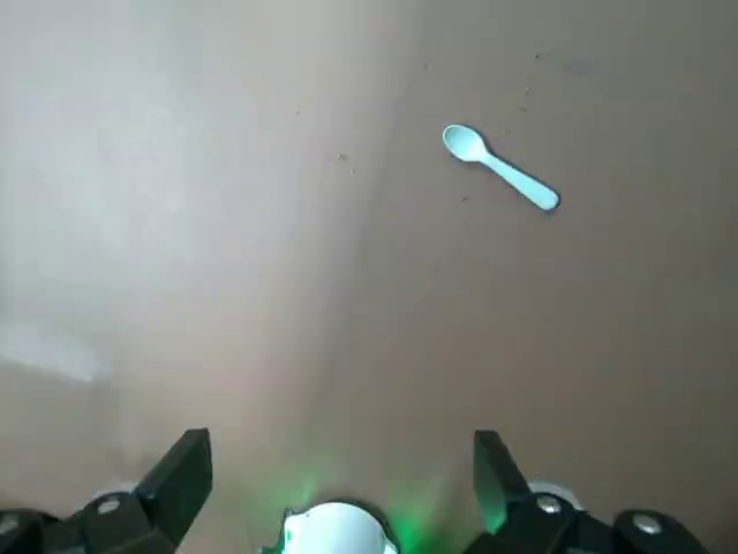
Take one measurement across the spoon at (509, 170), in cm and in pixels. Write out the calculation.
True size ≈ 15.7 cm
Edges: (444, 131), (558, 200)
Size in pixels = √((558 - 444)² + (200 - 131)²) = 133 px
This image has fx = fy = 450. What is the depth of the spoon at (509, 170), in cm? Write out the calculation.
Depth = focal length · true size / size in pixels = 450 · 15.7 / 133 = 53.1 cm
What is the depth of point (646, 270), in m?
0.538
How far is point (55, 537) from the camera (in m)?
0.094
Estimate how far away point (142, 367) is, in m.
0.667
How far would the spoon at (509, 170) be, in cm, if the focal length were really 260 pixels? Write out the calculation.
Depth = focal length · true size / size in pixels = 260 · 15.7 / 133 = 30.7 cm
